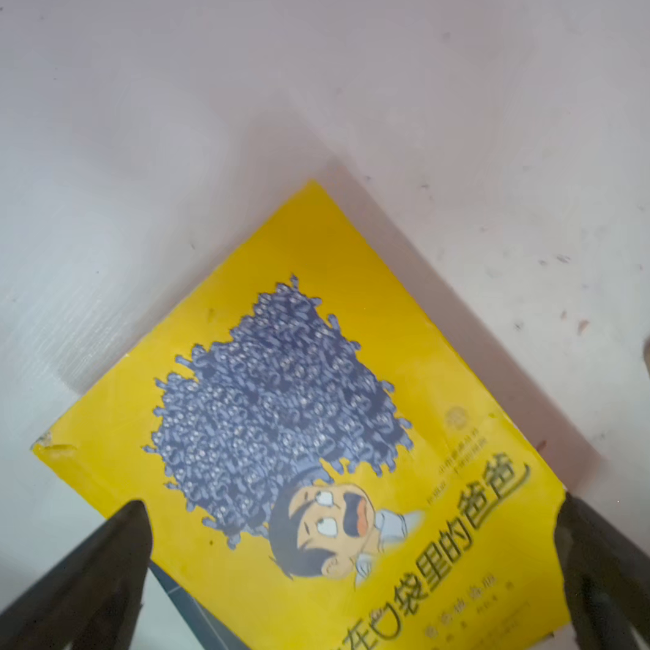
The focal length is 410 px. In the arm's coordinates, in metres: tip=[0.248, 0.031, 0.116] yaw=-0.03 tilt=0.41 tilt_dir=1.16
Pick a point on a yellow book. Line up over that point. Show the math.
Yellow book: pixel (332, 439)
Spot straight below the gripper: (321, 412)
Offset right in the image ≈ 0.004 m
Offset up in the image ≈ -0.011 m
Image right, in the arm's axes = (cos(yaw), sin(yaw)) = (cos(-0.03), sin(-0.03)) = (1.000, -0.030)
Image up, in the arm's axes = (-sin(yaw), cos(yaw)) = (0.030, 1.000)
Move = offset right · image right + offset up · image up = 0.004 · (1.000, -0.030) + (-0.011) · (0.030, 1.000) = (0.004, -0.011) m
Target = tip + move = (0.248, 0.031) + (0.004, -0.011) = (0.252, 0.020) m
Length of the move = √(0.004² + (-0.011)²) = 0.012 m
Lined up to begin with (within 0.02 m)? 0.012 < 0.02, so yes
